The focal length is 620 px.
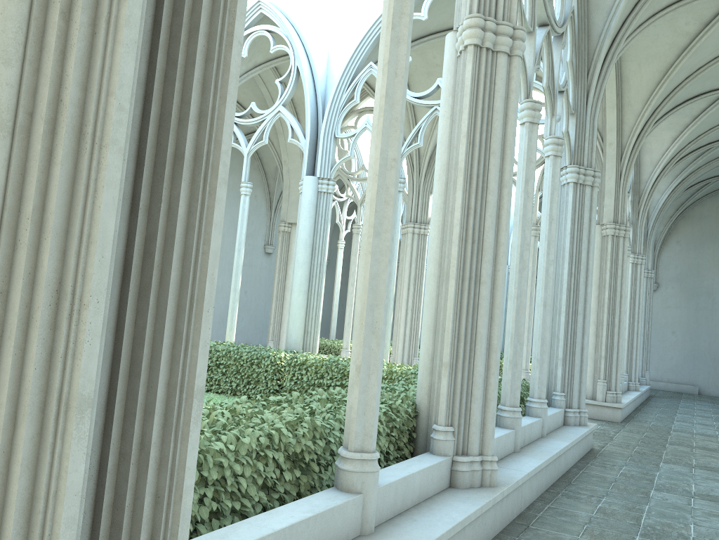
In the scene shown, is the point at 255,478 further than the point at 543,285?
No

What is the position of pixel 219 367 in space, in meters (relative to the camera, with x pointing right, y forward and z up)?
(-2.46, 10.93, -1.71)

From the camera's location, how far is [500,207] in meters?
5.03

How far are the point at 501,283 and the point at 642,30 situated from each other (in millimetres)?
7027

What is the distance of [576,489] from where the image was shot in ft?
21.4

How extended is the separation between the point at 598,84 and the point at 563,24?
1.58 m

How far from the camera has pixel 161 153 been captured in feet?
6.36

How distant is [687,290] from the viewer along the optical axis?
23.7 m

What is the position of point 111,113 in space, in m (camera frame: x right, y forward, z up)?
(-0.64, 1.60, 0.40)

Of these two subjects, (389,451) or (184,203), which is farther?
(389,451)

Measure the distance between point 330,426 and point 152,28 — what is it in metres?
2.73

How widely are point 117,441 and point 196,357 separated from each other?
1.10 ft

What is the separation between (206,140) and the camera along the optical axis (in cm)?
196

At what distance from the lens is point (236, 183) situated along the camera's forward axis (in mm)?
21689

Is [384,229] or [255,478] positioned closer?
[255,478]

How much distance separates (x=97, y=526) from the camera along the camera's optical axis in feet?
6.01

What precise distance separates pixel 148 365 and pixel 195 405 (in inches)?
7.3

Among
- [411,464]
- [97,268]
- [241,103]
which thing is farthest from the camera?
[241,103]

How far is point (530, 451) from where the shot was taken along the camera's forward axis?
6511mm

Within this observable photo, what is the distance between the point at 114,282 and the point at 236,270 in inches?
410

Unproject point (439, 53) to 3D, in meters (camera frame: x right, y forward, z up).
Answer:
(1.78, 13.77, 4.79)

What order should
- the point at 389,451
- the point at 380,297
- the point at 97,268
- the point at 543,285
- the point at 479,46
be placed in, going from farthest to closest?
the point at 543,285, the point at 479,46, the point at 389,451, the point at 380,297, the point at 97,268

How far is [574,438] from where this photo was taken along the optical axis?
7634 millimetres
